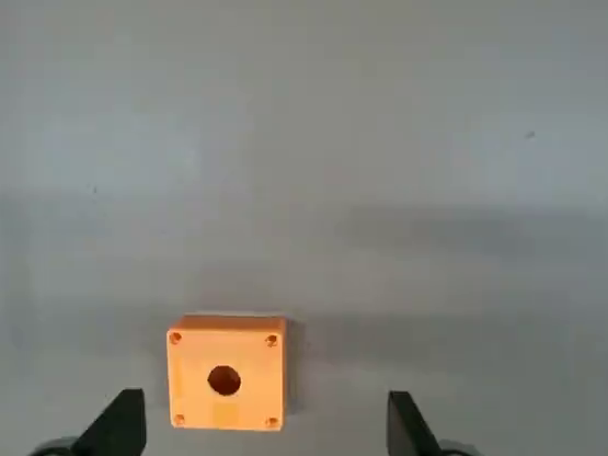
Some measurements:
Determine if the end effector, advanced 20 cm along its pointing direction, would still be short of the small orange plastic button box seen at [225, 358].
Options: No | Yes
No
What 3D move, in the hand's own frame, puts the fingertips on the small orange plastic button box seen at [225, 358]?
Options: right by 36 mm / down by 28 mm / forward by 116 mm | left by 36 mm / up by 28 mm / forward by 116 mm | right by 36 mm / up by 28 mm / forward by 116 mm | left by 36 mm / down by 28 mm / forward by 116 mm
left by 36 mm / down by 28 mm / forward by 116 mm
